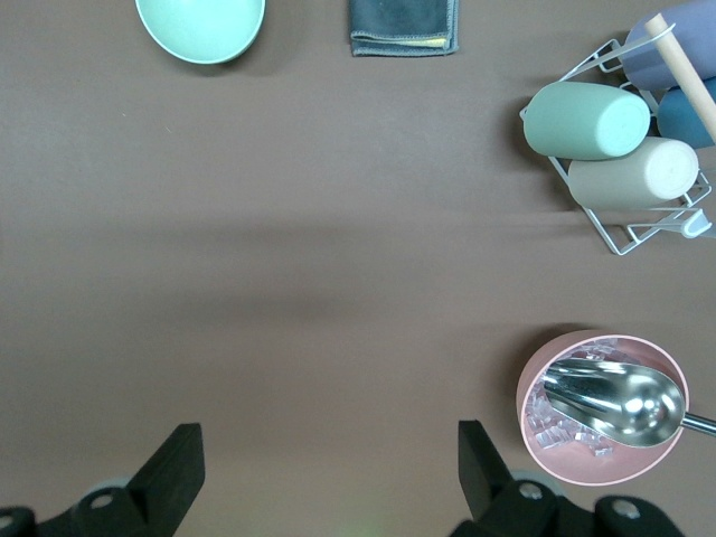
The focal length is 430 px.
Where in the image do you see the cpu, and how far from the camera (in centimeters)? I can't spot any cpu.
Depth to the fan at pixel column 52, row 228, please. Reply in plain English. No fan in view, so I can't say.
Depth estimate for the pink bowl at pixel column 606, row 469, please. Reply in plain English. From the look of it, the pink bowl at pixel column 606, row 469 is 54.2 cm from the camera.
